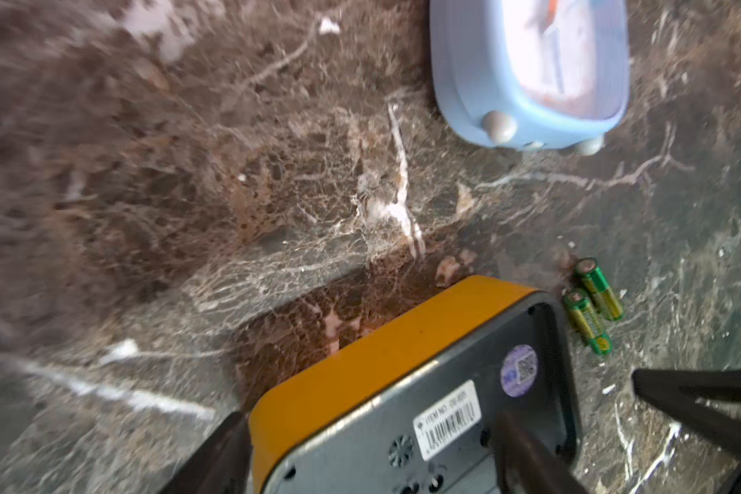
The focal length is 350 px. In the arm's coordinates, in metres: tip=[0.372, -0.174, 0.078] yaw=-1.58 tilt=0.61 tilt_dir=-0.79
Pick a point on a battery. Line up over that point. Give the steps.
Battery: pixel (609, 306)
Going straight down, the gripper lands at: (302, 345)
Error right in the image ~ 0.203 m
Error up in the image ~ -0.004 m
Image right, in the arm's axes = (cos(yaw), sin(yaw)) = (cos(-1.58), sin(-1.58)) = (-0.009, -1.000)
Image up, in the arm's axes = (-sin(yaw), cos(yaw)) = (1.000, -0.009)
Move = error right * image right + error up * image up = 0.203 * (-0.009, -1.000) + (-0.004) * (1.000, -0.009) = (-0.006, -0.203) m
Goal = tip + move = (0.372, -0.174) + (-0.006, -0.203) = (0.366, -0.377) m
Length of the move = sqrt((-0.006)**2 + (-0.203)**2) = 0.203 m
Lined up to begin with (within 0.02 m)? 0.203 >= 0.02, so no
